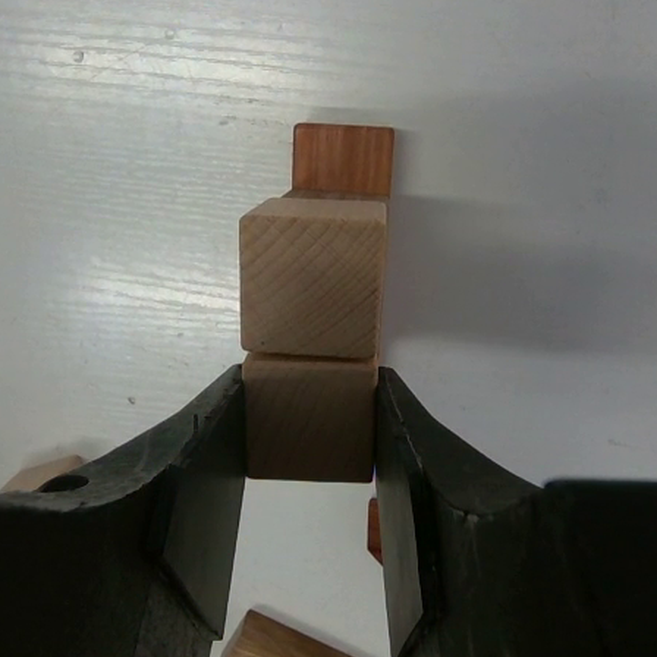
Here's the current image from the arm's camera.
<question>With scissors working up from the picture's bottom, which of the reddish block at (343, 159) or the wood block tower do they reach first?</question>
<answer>the wood block tower</answer>
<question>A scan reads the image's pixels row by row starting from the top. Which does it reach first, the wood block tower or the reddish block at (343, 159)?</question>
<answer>the reddish block</answer>
